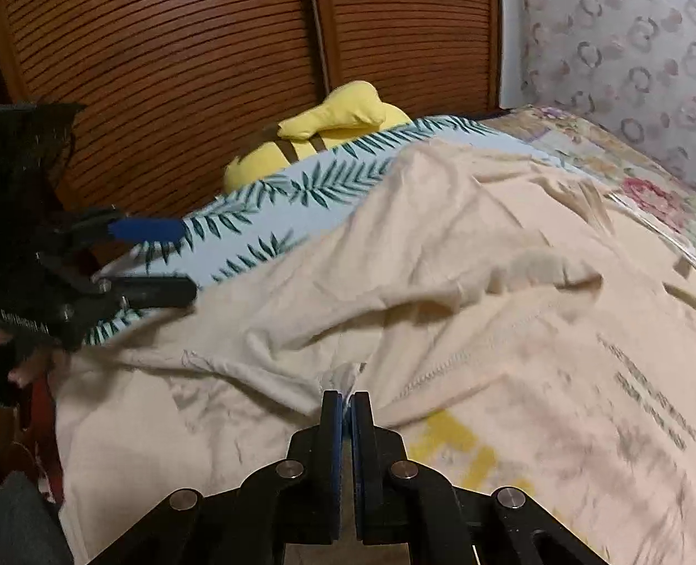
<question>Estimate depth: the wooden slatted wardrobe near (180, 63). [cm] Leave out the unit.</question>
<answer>52.9</answer>
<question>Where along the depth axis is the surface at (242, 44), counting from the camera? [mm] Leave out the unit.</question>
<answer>576</answer>
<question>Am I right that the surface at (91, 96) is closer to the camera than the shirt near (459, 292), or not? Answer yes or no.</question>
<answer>No</answer>
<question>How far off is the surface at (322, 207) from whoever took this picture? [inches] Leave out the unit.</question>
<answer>9.9</answer>
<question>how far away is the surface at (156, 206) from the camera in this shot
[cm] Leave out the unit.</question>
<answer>66.0</answer>
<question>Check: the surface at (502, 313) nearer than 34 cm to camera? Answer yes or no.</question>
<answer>Yes</answer>
